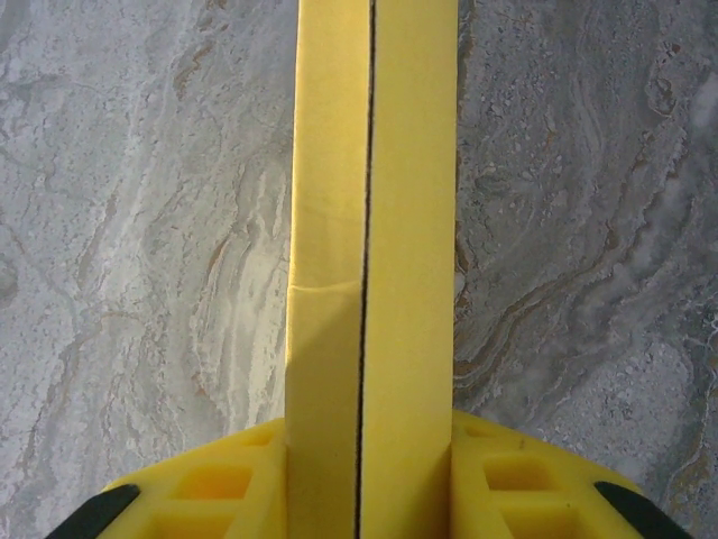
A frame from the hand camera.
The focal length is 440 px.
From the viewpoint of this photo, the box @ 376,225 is 7.0 cm away.
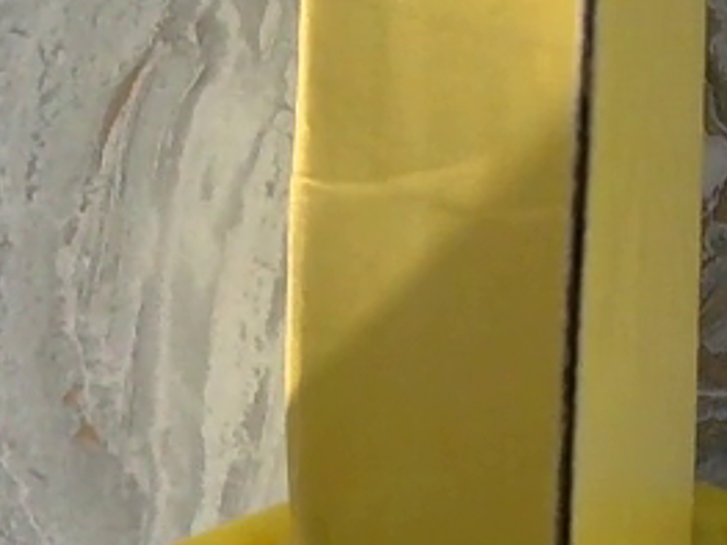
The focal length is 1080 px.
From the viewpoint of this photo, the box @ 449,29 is 6.8 cm away.
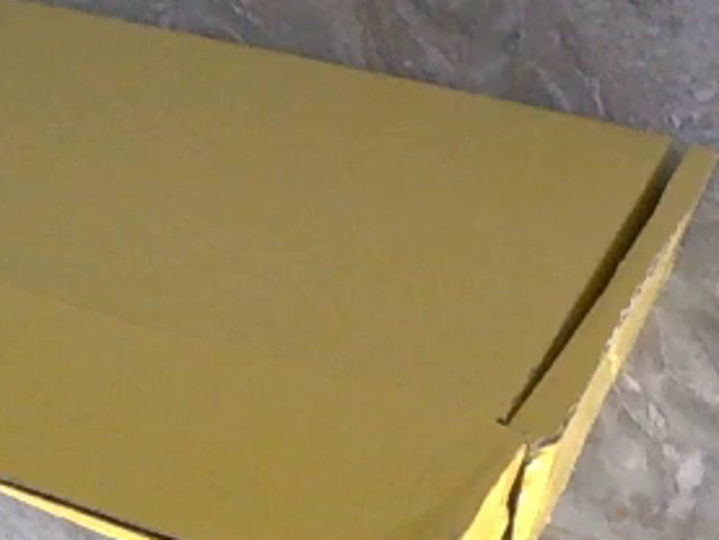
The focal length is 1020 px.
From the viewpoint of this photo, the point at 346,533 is 10.1 cm away.
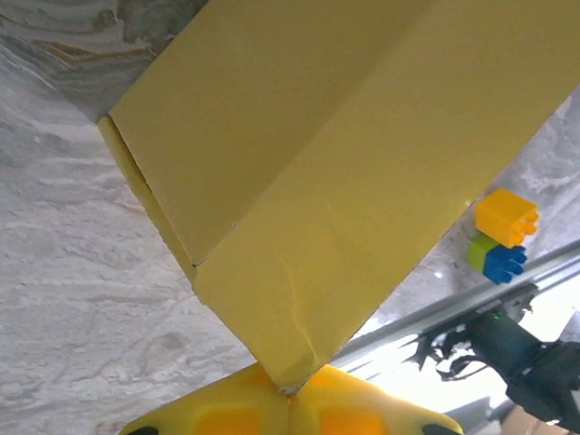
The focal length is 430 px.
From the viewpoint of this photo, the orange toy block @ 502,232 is 38.5 cm away.
